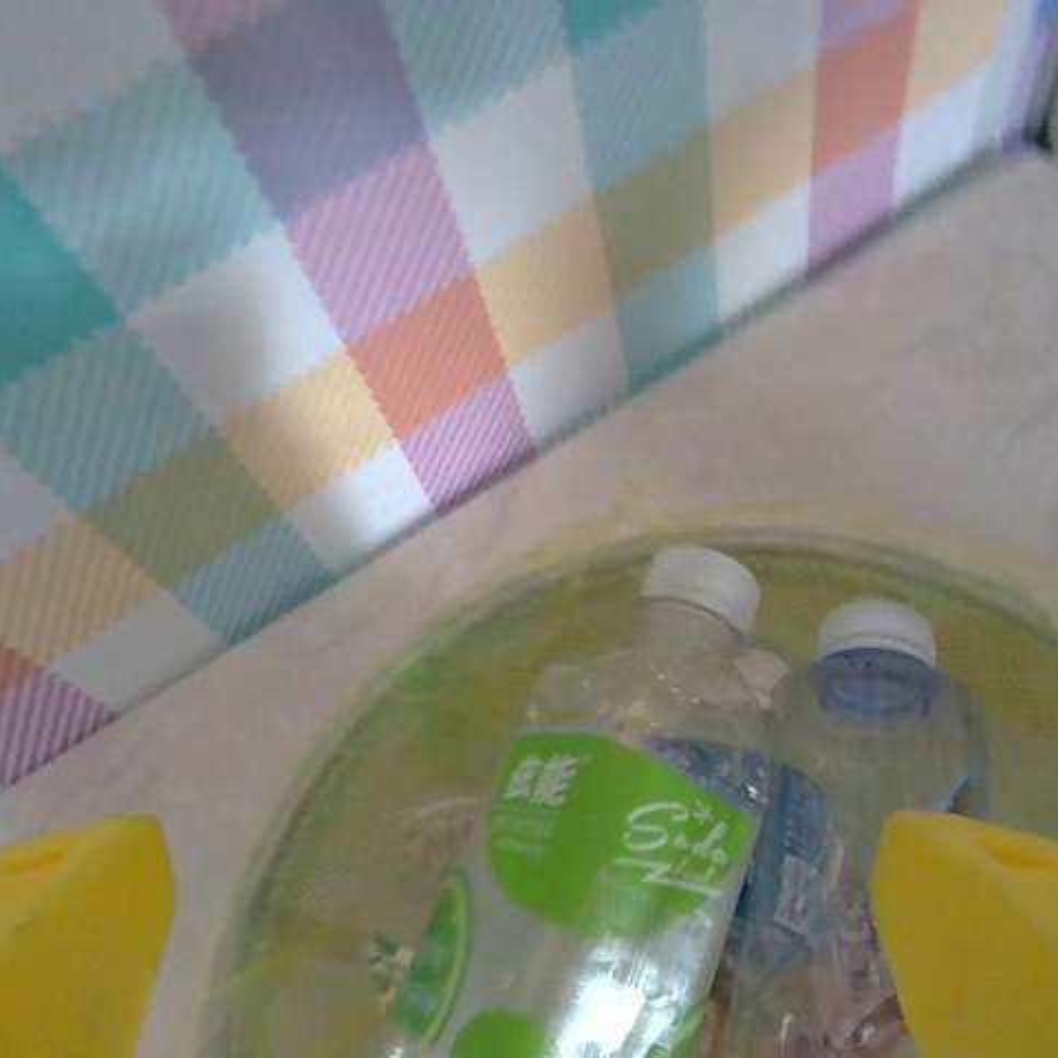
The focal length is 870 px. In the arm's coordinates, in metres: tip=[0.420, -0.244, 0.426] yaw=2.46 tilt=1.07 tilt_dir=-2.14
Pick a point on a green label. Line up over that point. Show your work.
Green label: at (620, 849)
Spot straight below the gripper: (621, 983)
Offset right in the picture ≈ 0.003 m
Offset up in the picture ≈ 0.025 m
Picture right, in the arm's axes = (cos(yaw), sin(yaw)) = (cos(2.46), sin(2.46)) = (-0.777, 0.630)
Picture up, in the arm's axes = (-sin(yaw), cos(yaw)) = (-0.630, -0.777)
Move = offset right · picture right + offset up · picture up = 0.003 · (-0.777, 0.630) + 0.025 · (-0.630, -0.777) = (-0.018, -0.018) m
Goal = tip + move = (0.420, -0.244) + (-0.018, -0.018) = (0.402, -0.262) m
Length of the move = √((-0.018)² + (-0.018)²) = 0.025 m
Lined up already (within 0.02 m)? 0.025 ≥ 0.02, so no
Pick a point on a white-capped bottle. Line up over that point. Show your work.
White-capped bottle: at (882, 695)
Spot straight below the gripper: (621, 983)
Offset right in the picture ≈ 0.074 m
Offset up in the picture ≈ 0.073 m
Picture right, in the arm's axes = (cos(yaw), sin(yaw)) = (cos(2.46), sin(2.46)) = (-0.777, 0.630)
Picture up, in the arm's axes = (-sin(yaw), cos(yaw)) = (-0.630, -0.777)
Move = offset right · picture right + offset up · picture up = 0.074 · (-0.777, 0.630) + 0.073 · (-0.630, -0.777) = (-0.103, -0.010) m
Goal = tip + move = (0.420, -0.244) + (-0.103, -0.010) = (0.317, -0.254) m
Length of the move = √((-0.103)² + (-0.010)²) = 0.103 m
Lined up already (within 0.02 m)? 0.103 ≥ 0.02, so no
